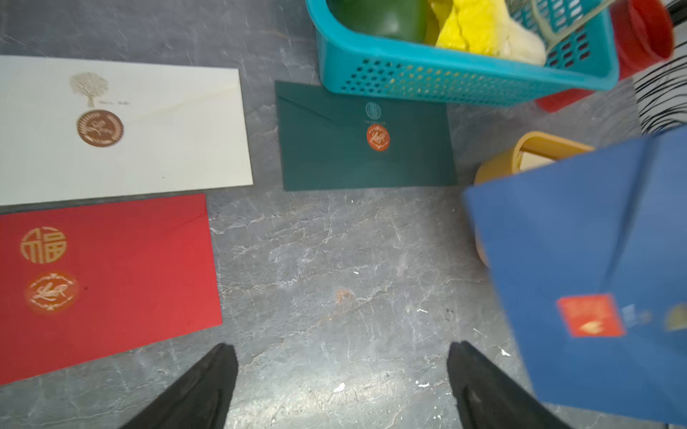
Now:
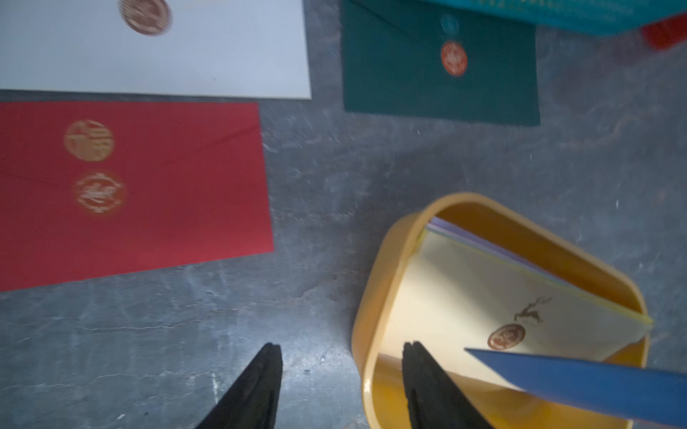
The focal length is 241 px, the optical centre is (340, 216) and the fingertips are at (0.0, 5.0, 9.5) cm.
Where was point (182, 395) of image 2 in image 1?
out of view
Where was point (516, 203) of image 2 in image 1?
[444, 251]
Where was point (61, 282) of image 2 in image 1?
[11, 381]
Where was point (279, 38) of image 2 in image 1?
[223, 136]
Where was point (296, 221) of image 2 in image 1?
[243, 293]
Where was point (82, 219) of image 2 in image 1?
[34, 319]
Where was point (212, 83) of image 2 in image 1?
[161, 181]
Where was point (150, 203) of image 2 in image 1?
[102, 294]
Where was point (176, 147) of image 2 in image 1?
[128, 241]
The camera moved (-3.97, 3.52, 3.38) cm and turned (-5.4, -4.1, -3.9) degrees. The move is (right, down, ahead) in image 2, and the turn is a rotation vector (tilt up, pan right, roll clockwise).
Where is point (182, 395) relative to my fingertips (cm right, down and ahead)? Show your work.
Same point in image 1: out of view, so can't triangulate
Estimated depth ≈ 17.3 cm
Right of the camera ≈ -11.4 cm
Down from the camera ≈ 12.1 cm
From the fingertips = (right, down, depth) - fingertips = (-11.4, 12.1, 17.3) - (0.0, 5.0, 9.5) = (-11.4, 7.1, 7.8) cm
Between the fingers? no
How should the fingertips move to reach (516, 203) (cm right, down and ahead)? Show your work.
Same point in image 1: (444, 251)
Lens distortion: small
Without the rotation = (444, 251) rotated by (5.4, 4.1, 3.9) degrees = (462, 237)
Disparity in x = 462 - 516 = -54 px
Pixels from centre = 462 - 340 = 122 px
Depth = (focal length · move right - pixels from centre · move ahead) / disparity = (241 · (-3.97) - 122 · 3.38) / (-54) = (-956.77 - 412.36) / (-54) = -1369.13 / (-54) = 25.4 cm
Right of the camera = (x - centre x) · depth / focal length = (516 - 340) · 25.4 / 241 = 18.5 cm
Down from the camera = (y - centre y) · depth / focal length = (203 - 216) · 25.4 / 241 = -1.4 cm
From the fingertips = (right, down, depth) - fingertips = (18.5, -1.4, 25.4) - (0.0, 5.0, 9.5) = (18.5, -6.4, 15.9) cm
Between the fingers? no
